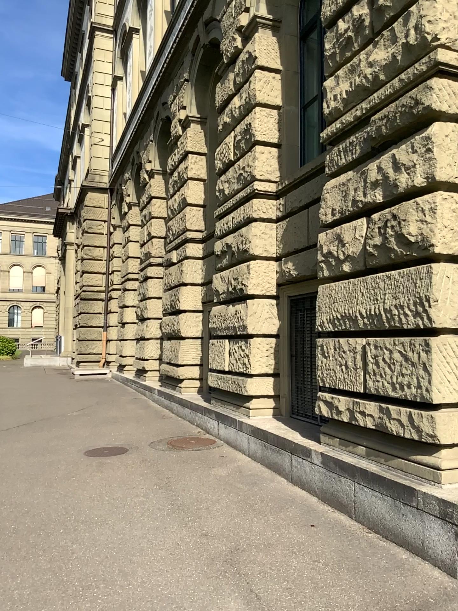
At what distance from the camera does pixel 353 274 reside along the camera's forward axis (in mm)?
4320

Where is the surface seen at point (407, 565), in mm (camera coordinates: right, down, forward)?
(1140, 1689, 3219)

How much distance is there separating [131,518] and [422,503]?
2.12 meters

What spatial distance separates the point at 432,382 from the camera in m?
3.38

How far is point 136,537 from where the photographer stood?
3.61 m

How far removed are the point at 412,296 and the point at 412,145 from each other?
113cm

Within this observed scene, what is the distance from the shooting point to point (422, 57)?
12.4 feet

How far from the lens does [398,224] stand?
12.4ft

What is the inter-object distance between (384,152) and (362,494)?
2675mm

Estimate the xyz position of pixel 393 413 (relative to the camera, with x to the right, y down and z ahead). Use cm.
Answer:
(123, 85, 377)

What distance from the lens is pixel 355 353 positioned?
4207 mm

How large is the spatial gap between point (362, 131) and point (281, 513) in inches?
128

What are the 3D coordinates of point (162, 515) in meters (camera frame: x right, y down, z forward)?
(-0.51, 1.68, 3.94)

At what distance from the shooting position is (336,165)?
15.6 feet

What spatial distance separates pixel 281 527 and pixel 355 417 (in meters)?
1.08

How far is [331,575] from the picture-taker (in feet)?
10.1

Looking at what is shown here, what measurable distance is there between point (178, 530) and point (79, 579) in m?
0.87

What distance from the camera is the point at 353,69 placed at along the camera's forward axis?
4645 millimetres
